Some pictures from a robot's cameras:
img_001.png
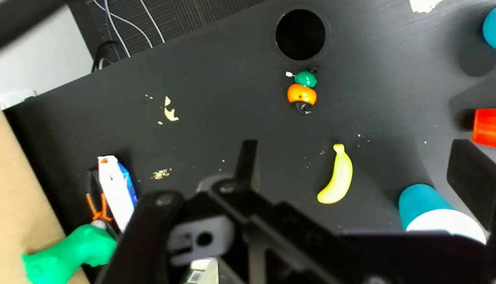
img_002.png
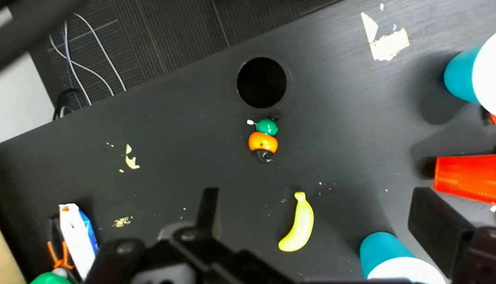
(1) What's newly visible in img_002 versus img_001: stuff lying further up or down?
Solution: up
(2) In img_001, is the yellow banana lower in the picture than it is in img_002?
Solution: no
